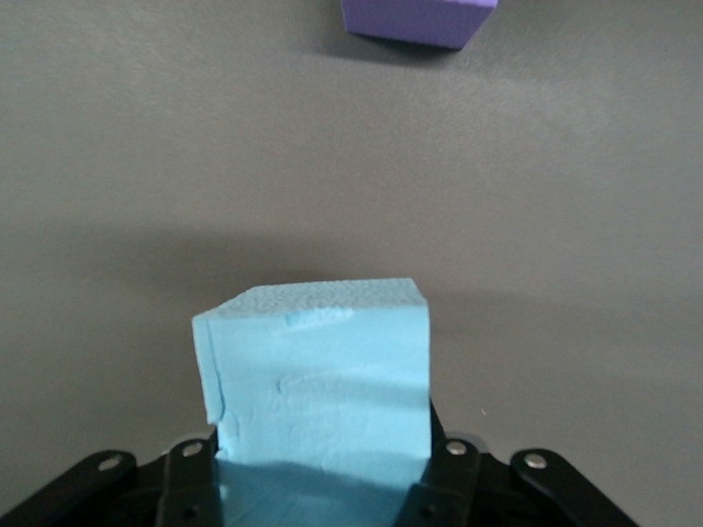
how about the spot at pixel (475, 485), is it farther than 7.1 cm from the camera yep
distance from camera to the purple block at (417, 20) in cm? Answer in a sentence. The purple block at (417, 20) appears at a camera distance of 19.2 cm.
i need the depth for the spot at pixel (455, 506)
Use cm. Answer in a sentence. In camera coordinates, the spot at pixel (455, 506) has a depth of 8.6 cm.
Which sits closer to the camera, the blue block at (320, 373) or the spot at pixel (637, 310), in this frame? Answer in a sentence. Of the spot at pixel (637, 310) and the blue block at (320, 373), the one nearer the lens is the blue block at (320, 373).
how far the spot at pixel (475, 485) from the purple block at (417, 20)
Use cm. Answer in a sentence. The spot at pixel (475, 485) and the purple block at (417, 20) are 18.8 cm apart.
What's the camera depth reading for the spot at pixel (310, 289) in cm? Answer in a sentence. The range from the camera to the spot at pixel (310, 289) is 15.5 cm.
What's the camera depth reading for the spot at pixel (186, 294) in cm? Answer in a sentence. The depth of the spot at pixel (186, 294) is 25.2 cm.
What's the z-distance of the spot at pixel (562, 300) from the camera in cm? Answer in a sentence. Relative to the camera, the spot at pixel (562, 300) sits at a depth of 24.8 cm.
